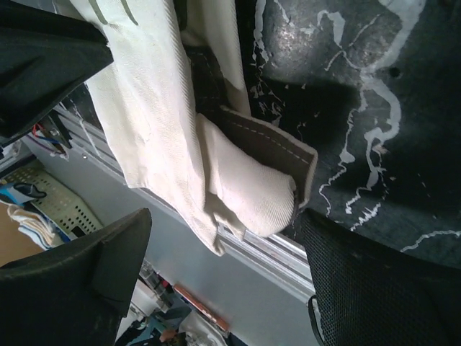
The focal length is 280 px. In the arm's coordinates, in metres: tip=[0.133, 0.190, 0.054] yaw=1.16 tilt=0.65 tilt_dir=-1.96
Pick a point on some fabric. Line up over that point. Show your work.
Fabric: pixel (171, 153)
Where the gripper would land: (270, 164)
Offset right in the image ≈ -0.059 m
Offset up in the image ≈ -0.007 m (as if seen from straight overhead; perspective puts the point's pixel above the landing spot)
Image right, in the arm's axes = (cos(yaw), sin(yaw)) = (cos(1.16), sin(1.16)) = (0.399, 0.917)
Image up, in the arm's axes = (-sin(yaw), cos(yaw)) = (-0.917, 0.399)
Move = offset right × image right + offset up × image up = -0.059 × (0.399, 0.917) + (-0.007) × (-0.917, 0.399) = (-0.017, -0.057) m
New position = tip + move = (0.133, 0.190) + (-0.017, -0.057) = (0.116, 0.133) m
Length of the move = √((-0.017)² + (-0.057)²) = 0.059 m
Lined up to begin with (within 0.02 m)? 0.059 ≥ 0.02, so no
